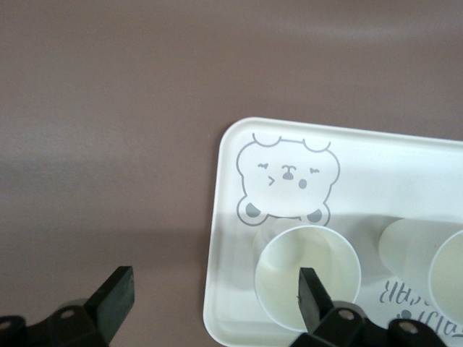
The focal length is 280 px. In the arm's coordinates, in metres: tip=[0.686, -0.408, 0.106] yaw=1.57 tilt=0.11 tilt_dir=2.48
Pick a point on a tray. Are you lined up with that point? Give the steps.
Tray: at (373, 178)
Spot straight below the gripper: (216, 241)
Gap right in the picture ≈ 0.160 m
Gap up in the picture ≈ 0.057 m
Picture right, in the arm's axes = (cos(yaw), sin(yaw)) = (cos(1.57), sin(1.57)) = (0.001, 1.000)
Picture up, in the arm's axes = (-sin(yaw), cos(yaw)) = (-1.000, 0.001)
Move = gap right × picture right + gap up × picture up = 0.160 × (0.001, 1.000) + 0.057 × (-1.000, 0.001) = (-0.057, 0.160) m
Target = tip + move = (0.686, -0.408) + (-0.057, 0.160) = (0.629, -0.248) m
Length of the move = √((-0.057)² + 0.160²) = 0.170 m
Lined up (within 0.02 m)? 0.170 ≥ 0.02, so no
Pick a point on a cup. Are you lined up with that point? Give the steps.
Cup: at (288, 245)
Spot straight below the gripper: (216, 241)
Gap right in the picture ≈ 0.070 m
Gap up in the picture ≈ -0.007 m
Picture right, in the arm's axes = (cos(yaw), sin(yaw)) = (cos(1.57), sin(1.57)) = (0.001, 1.000)
Picture up, in the arm's axes = (-sin(yaw), cos(yaw)) = (-1.000, 0.001)
Move = gap right × picture right + gap up × picture up = 0.070 × (0.001, 1.000) + (-0.007) × (-1.000, 0.001) = (0.007, 0.070) m
Target = tip + move = (0.686, -0.408) + (0.007, 0.070) = (0.693, -0.338) m
Length of the move = √(0.007² + 0.070²) = 0.070 m
Lined up (within 0.02 m)? 0.070 ≥ 0.02, so no
